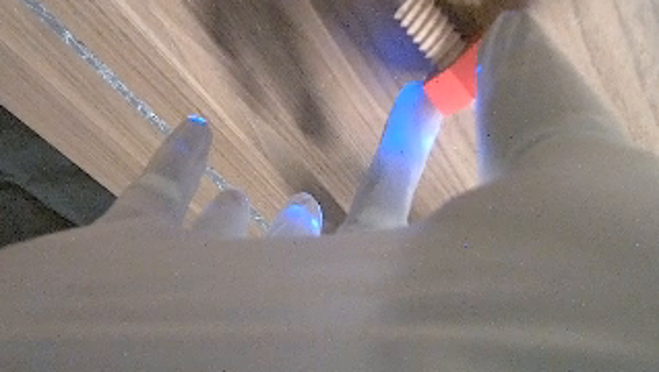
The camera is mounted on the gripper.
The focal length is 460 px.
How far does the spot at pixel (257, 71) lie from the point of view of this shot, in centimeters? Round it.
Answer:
21 cm
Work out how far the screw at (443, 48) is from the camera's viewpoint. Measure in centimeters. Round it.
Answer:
15 cm
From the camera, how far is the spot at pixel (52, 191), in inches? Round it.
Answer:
19 in
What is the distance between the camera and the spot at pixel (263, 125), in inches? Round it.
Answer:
10 in
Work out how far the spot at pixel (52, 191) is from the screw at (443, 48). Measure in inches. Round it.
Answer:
19 in
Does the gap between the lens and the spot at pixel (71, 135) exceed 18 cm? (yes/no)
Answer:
yes
